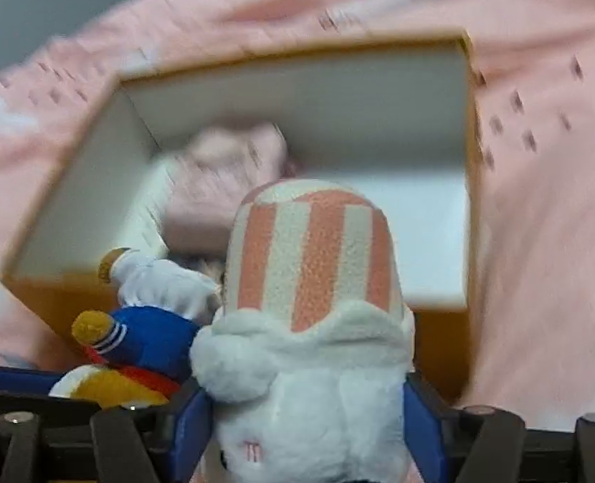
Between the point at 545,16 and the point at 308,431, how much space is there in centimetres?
51.8

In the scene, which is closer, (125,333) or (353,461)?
(353,461)

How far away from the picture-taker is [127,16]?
70.9 centimetres

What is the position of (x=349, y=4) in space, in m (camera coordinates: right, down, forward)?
(0.063, -0.296, 0.624)

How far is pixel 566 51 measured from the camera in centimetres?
44.5

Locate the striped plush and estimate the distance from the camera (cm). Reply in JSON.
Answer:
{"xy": [312, 347], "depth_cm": 12.8}

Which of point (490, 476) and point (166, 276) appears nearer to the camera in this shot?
point (490, 476)

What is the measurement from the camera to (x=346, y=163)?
44.6 centimetres

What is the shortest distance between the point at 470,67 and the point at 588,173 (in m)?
0.11

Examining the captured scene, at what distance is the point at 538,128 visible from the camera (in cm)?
40.8

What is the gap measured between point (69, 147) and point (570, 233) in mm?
354

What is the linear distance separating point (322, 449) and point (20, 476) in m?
0.07

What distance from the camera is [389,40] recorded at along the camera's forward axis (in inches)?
14.05

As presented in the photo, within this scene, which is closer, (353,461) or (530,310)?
(353,461)

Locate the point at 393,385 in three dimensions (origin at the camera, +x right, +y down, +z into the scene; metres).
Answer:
(0.023, 0.035, 0.128)

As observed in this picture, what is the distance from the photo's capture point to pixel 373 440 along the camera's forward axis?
121 mm

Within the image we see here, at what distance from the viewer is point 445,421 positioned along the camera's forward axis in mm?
98

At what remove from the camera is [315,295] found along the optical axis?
0.433ft
